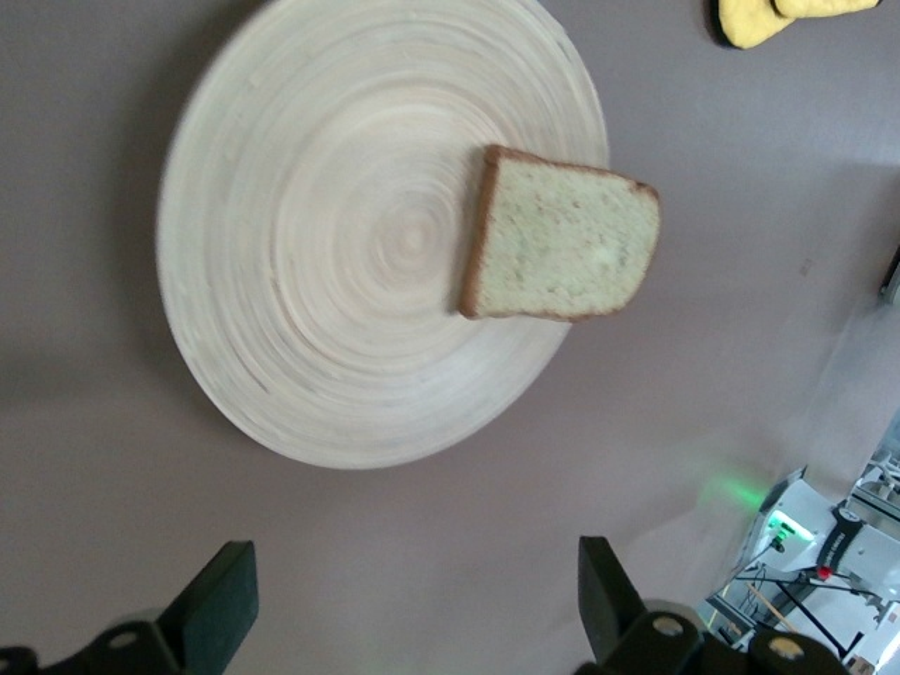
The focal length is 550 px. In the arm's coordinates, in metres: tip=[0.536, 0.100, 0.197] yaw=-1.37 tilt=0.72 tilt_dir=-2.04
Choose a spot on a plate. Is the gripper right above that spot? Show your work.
Plate: pixel (324, 168)
Going straight down, the gripper lands at: (246, 329)
Offset right in the picture ≈ 0.061 m
Offset up in the picture ≈ 0.074 m
Picture right, in the arm's axes = (cos(yaw), sin(yaw)) = (cos(-1.37), sin(-1.37)) = (0.199, -0.980)
Picture up, in the arm's axes = (-sin(yaw), cos(yaw)) = (0.980, 0.199)
Move = offset right × picture right + offset up × picture up = 0.061 × (0.199, -0.980) + 0.074 × (0.980, 0.199) = (0.085, -0.045) m
Target = tip + move = (0.536, 0.100) + (0.085, -0.045) = (0.621, 0.055) m
Distance to move = √(0.085² + (-0.045)²) = 0.096 m
Lined up (within 0.02 m)? 0.096 ≥ 0.02, so no
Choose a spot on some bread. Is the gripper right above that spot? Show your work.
Bread: pixel (567, 232)
Going straight down, the gripper lands at: (246, 329)
Offset right in the picture ≈ 0.218 m
Offset up in the picture ≈ 0.016 m
Picture right, in the arm's axes = (cos(yaw), sin(yaw)) = (cos(-1.37), sin(-1.37)) = (0.199, -0.980)
Picture up, in the arm's axes = (-sin(yaw), cos(yaw)) = (0.980, 0.199)
Move = offset right × picture right + offset up × picture up = 0.218 × (0.199, -0.980) + 0.016 × (0.980, 0.199) = (0.059, -0.210) m
Target = tip + move = (0.536, 0.100) + (0.059, -0.210) = (0.595, -0.110) m
Distance to move = √(0.059² + (-0.210)²) = 0.218 m
Lined up (within 0.02 m)? 0.218 ≥ 0.02, so no
